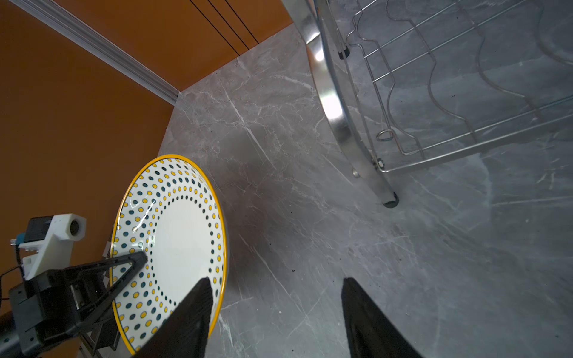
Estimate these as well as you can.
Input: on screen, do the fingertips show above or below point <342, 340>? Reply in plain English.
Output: The fingertips appear above point <342, 340> in the photo.
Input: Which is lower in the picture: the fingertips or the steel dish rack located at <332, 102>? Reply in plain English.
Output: The fingertips are lower in the picture.
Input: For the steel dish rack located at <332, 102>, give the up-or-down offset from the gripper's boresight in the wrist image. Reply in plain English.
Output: In the gripper's frame, the steel dish rack located at <332, 102> sits relative to its pointing line, up or down, at 7.1 centimetres up.
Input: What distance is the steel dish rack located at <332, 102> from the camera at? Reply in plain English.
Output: Measured from the camera, the steel dish rack located at <332, 102> is 12.0 centimetres away.
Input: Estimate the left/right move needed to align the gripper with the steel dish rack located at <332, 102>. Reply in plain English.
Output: Measured left/right from the fingertips, the steel dish rack located at <332, 102> sits 3.0 centimetres right.
